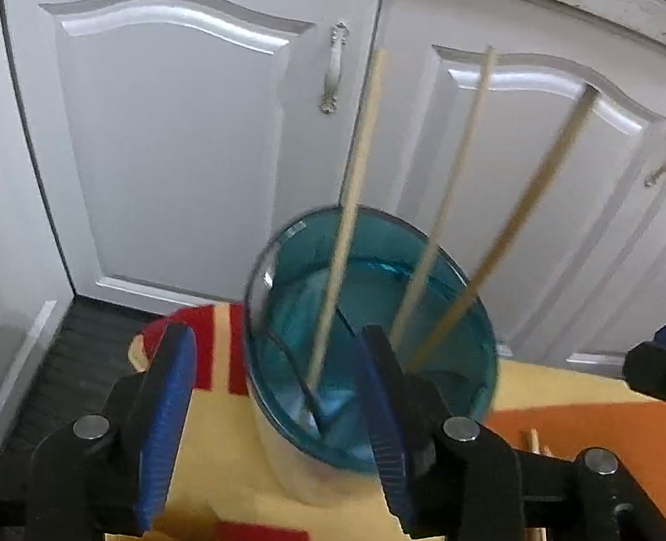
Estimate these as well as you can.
Verify: the surface at 100,65 has smaller depth from the camera than the surface at 474,8. (Y/N)
Answer:
N
depth from camera for the surface at 123,501
No need to be exact.
Answer:
63 mm.
What margin of depth does the surface at 96,267 have over the surface at 209,9? No need to be exact.
Answer:
That's about 340 mm.
Camera-to-surface at 305,478 range? No need to be exact.
Answer:
The surface at 305,478 sits about 220 mm away.
At what distance from the camera does the surface at 492,316 appear? No need to be exact.
Answer:
I'd estimate 783 mm.
